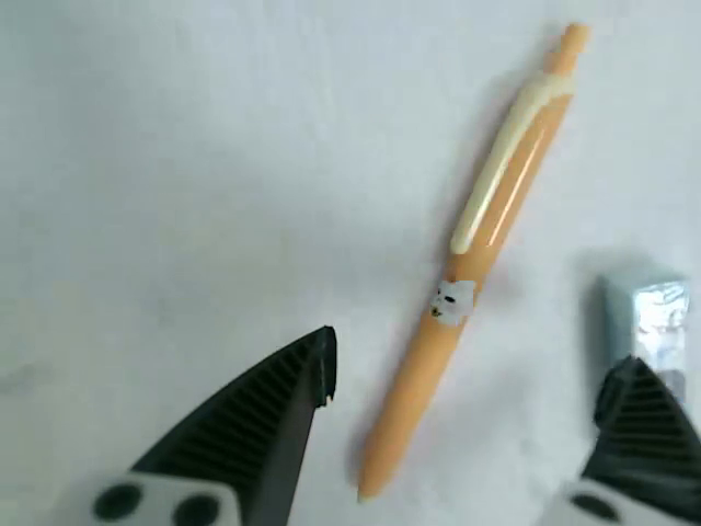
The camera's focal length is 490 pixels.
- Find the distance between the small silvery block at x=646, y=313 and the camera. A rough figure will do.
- About 15 centimeters
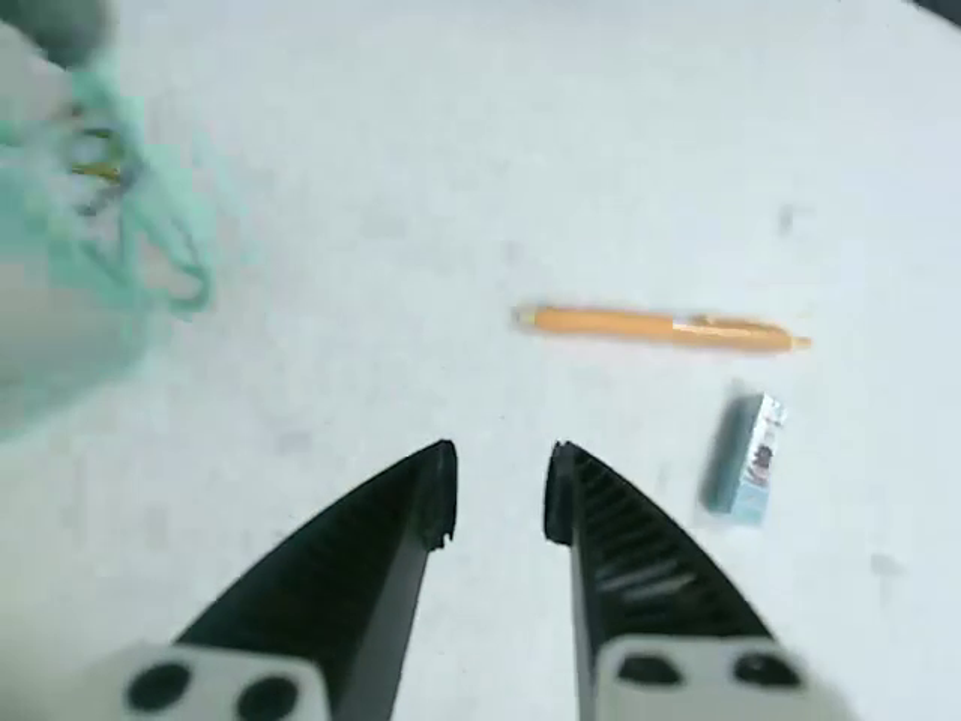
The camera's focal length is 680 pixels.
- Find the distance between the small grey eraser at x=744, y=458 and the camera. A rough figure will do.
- About 33 centimeters
